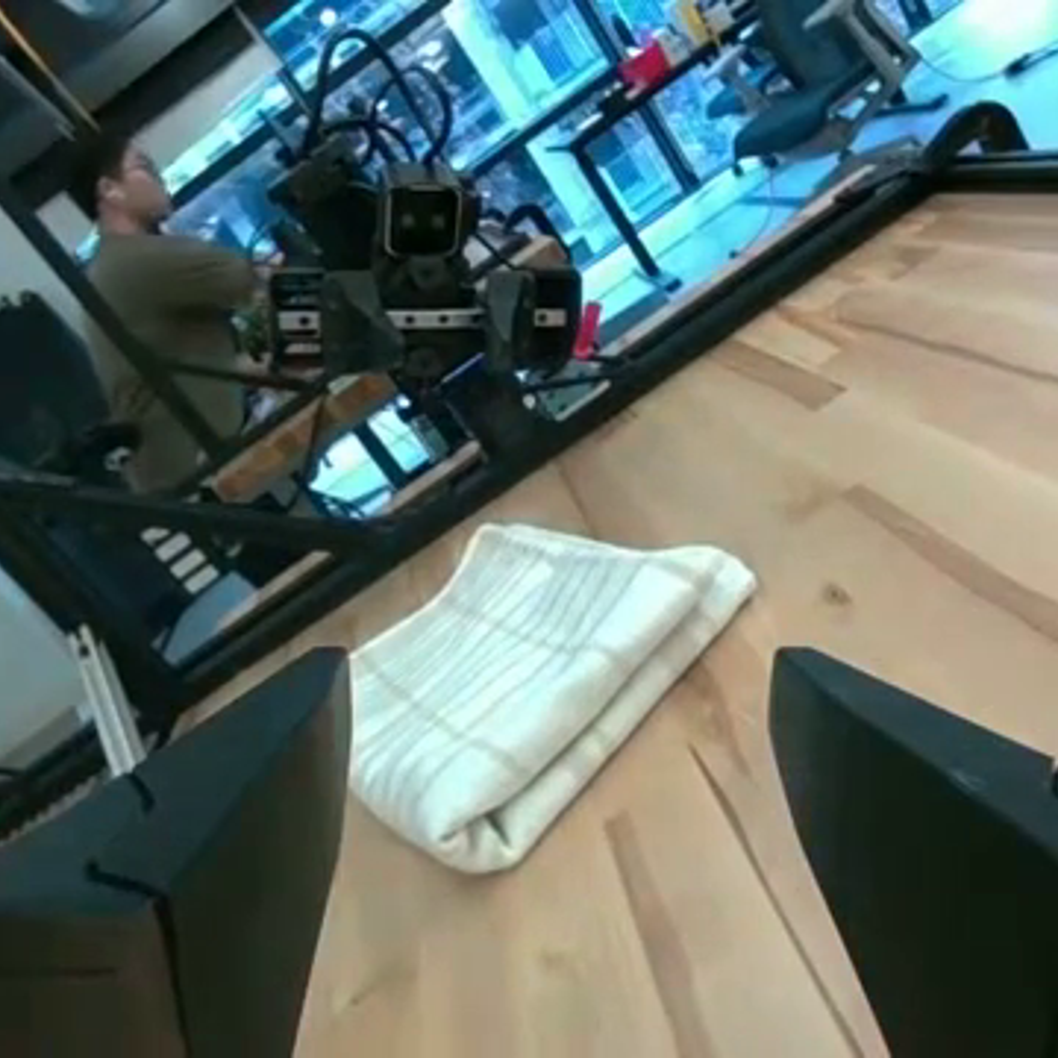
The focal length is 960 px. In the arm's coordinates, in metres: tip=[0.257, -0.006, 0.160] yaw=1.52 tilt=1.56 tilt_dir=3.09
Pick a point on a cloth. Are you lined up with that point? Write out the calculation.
Cloth: at (509, 686)
Where the gripper would land if it went straight down: below the picture
Error right in the picture ≈ -0.099 m
Error up in the picture ≈ 0.283 m
Picture right, in the arm's axes = (cos(yaw), sin(yaw)) = (cos(1.52), sin(1.52)) = (0.051, 0.999)
Picture up, in the arm's axes = (-sin(yaw), cos(yaw)) = (-0.999, 0.051)
Move = error right × picture right + error up × picture up = -0.099 × (0.051, 0.999) + 0.283 × (-0.999, 0.051) = (-0.288, -0.084) m
Target = tip + move = (0.257, -0.006) + (-0.288, -0.084) = (-0.031, -0.090) m
Distance to move = √((-0.288)² + (-0.084)²) = 0.300 m
Lined up (within 0.02 m)? 0.300 ≥ 0.02, so no
